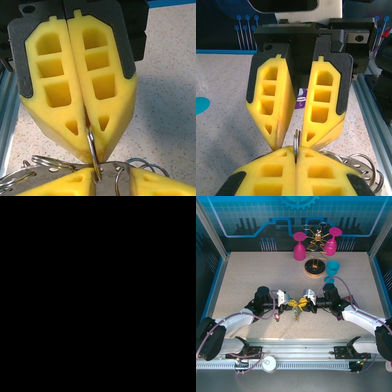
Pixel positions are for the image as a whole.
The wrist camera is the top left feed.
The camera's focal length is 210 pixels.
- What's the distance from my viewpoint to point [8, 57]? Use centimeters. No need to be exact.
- 14 cm
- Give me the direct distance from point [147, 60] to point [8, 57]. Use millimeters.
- 338 mm
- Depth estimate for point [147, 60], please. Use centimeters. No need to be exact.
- 43 cm
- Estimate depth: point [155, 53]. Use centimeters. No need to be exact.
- 44 cm
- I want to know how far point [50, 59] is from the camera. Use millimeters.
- 93 mm
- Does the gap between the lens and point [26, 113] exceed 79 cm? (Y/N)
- N
